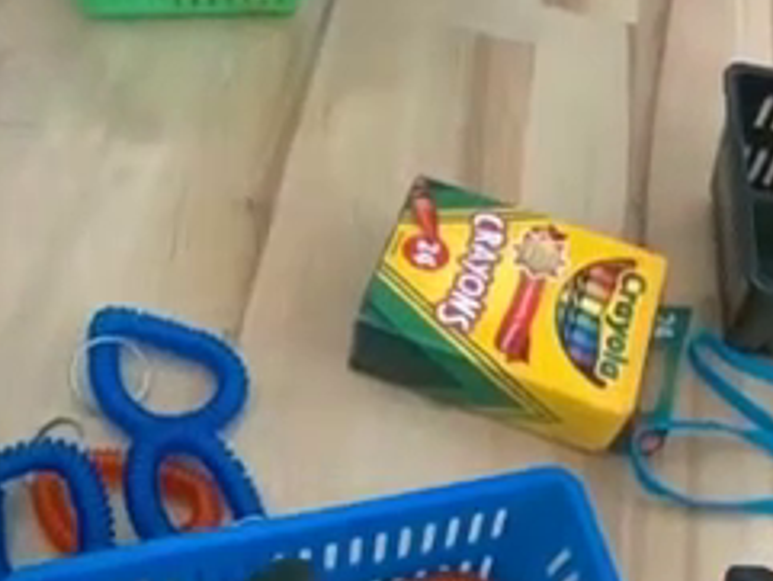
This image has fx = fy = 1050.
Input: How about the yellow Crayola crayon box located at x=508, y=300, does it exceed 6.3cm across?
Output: Yes
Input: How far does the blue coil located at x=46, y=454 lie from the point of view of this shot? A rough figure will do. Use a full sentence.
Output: Seen from the camera, the blue coil located at x=46, y=454 lies at a depth of 31cm.
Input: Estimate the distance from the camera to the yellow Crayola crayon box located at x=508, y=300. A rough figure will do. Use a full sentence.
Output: The depth of the yellow Crayola crayon box located at x=508, y=300 is 36cm.
